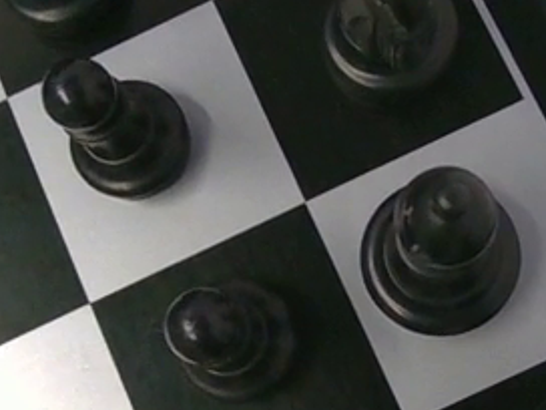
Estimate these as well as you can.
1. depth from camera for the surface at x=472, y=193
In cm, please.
7.8 centimetres
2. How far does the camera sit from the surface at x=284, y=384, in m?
0.109 metres
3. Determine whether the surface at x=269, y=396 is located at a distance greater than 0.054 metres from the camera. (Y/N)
Y
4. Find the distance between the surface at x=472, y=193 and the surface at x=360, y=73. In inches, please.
1.4 inches
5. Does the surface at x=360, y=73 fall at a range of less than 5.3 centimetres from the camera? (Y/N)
N
